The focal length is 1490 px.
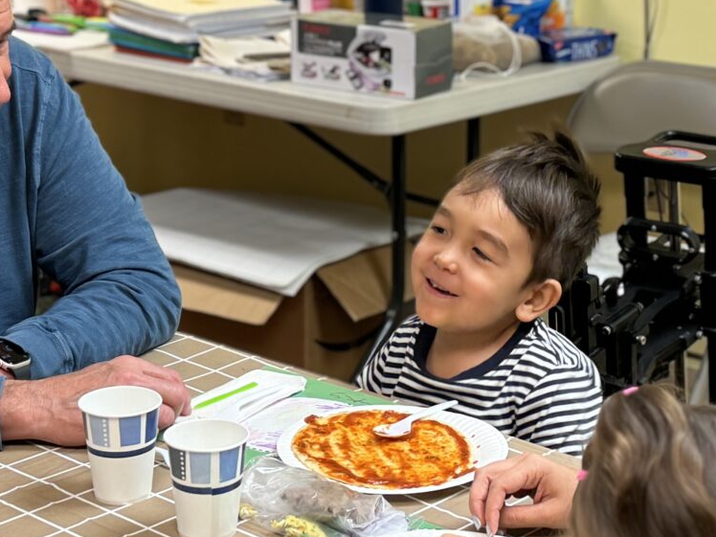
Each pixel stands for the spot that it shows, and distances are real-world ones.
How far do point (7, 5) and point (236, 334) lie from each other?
1.57 meters

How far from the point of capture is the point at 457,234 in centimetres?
200

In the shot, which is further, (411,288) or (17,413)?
(411,288)

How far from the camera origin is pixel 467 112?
314cm

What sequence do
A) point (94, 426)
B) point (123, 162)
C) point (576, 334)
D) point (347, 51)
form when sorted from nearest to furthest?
point (94, 426)
point (576, 334)
point (347, 51)
point (123, 162)

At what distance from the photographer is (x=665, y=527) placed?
105cm

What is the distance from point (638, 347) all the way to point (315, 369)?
933 mm

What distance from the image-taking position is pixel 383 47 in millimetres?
3056

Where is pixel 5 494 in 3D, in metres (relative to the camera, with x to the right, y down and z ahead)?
(-0.34, 0.22, 1.48)

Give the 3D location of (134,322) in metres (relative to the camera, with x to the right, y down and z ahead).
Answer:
(-0.27, 0.07, 1.86)

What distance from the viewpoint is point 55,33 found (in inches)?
148

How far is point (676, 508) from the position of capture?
3.42 ft

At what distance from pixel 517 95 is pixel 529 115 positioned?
38 cm

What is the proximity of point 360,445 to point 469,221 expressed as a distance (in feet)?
1.68

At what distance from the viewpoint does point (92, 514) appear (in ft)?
4.72

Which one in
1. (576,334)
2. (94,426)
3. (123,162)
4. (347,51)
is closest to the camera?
(94,426)

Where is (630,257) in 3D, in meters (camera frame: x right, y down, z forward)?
(0.50, -0.02, 2.72)

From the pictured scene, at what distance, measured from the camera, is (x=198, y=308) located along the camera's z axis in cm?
323

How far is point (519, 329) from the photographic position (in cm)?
204

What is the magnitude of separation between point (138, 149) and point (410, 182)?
1.05 m

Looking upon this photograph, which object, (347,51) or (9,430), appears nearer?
(9,430)

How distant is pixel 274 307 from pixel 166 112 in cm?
146

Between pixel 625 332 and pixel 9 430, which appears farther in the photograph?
pixel 625 332
